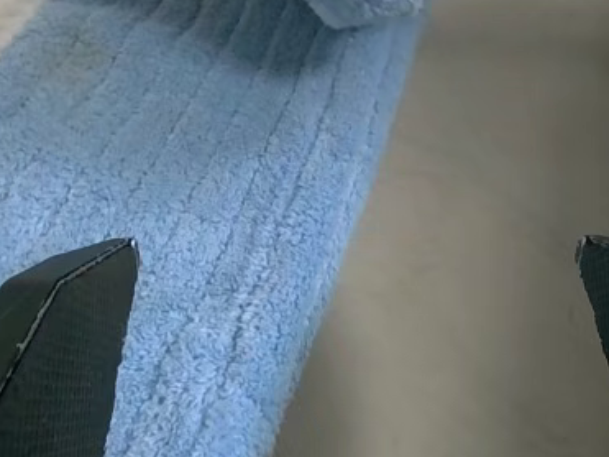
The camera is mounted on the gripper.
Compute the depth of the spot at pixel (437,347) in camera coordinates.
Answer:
15.4 cm
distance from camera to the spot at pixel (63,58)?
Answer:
15.8 cm
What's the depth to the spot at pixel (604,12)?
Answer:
28.8 cm
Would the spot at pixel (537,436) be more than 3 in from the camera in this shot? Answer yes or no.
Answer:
yes
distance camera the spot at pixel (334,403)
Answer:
13.6 cm
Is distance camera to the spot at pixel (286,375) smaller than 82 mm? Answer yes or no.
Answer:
no
